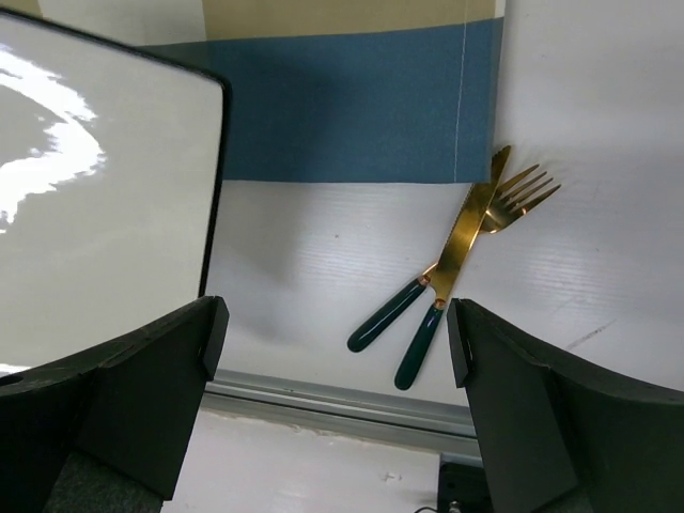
How far back is point [393, 446] relative to point [219, 345], as seen by the camera? Roughly is fine.
20 centimetres

How far back is point [656, 206] relative to point [27, 153], as seen by the camera? Roughly is fine.
5 centimetres

How far back is point [366, 43] relative to point [560, 483], as seen by the camera? Roughly is fine.
17 centimetres

From where this photo was taken, how far away is point [191, 19]? Roughly is fine.
27 centimetres

What is the direct line distance between point [560, 483] and point [191, 19]? Roughly is fine.
31 centimetres

Any idea how far point [27, 153] is from point [366, 43]? Roughly is fine.
19 centimetres

